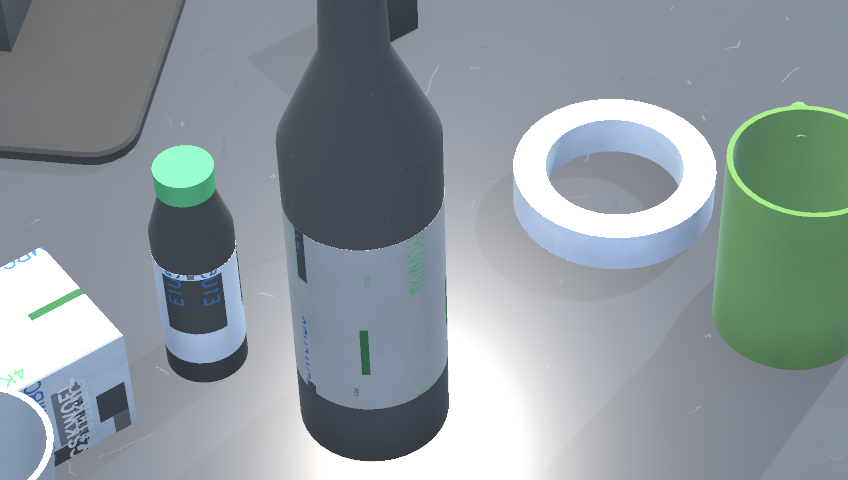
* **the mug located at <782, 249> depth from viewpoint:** 111.8 cm
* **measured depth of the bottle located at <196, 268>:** 112.1 cm
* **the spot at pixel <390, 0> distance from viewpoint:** 134.5 cm
